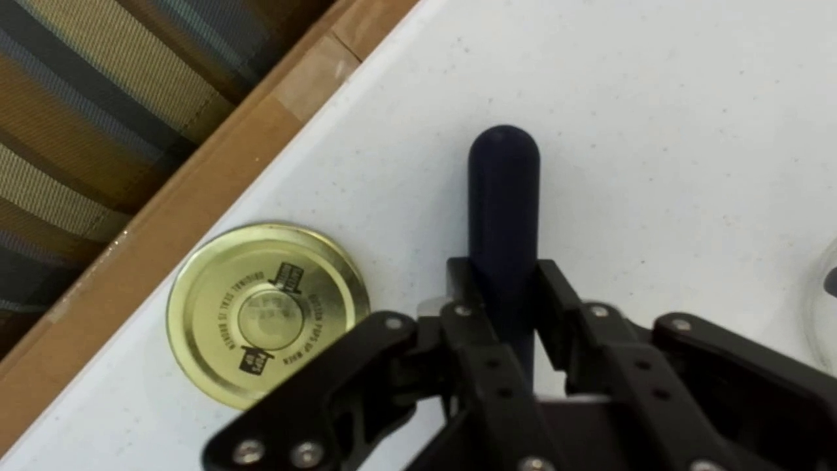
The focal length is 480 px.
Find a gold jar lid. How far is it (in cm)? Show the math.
Location: (269, 298)
Edge pixels: (179, 363), (333, 242)
Size in the image = √((333 − 179)² + (363 − 242)²) = 196 px
Physical size ≈ 6.5 cm
Depth = focal length × physical size ÷ size in the image = 480 × 6.5 ÷ 196 = 15.9 cm
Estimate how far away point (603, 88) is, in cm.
17.9
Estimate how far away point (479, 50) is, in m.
0.17
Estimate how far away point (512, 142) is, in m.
0.15
